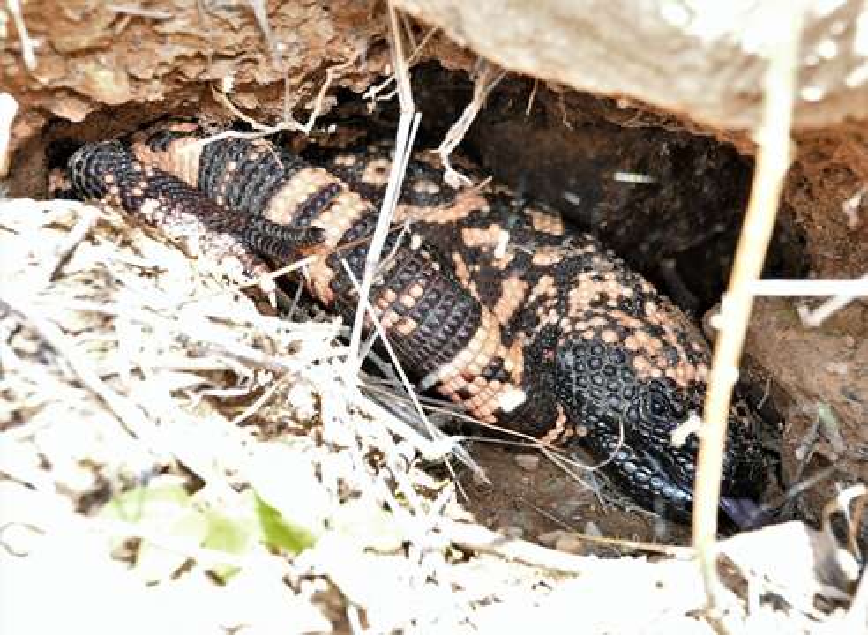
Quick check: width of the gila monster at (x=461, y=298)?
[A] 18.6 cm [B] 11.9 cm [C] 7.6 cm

C

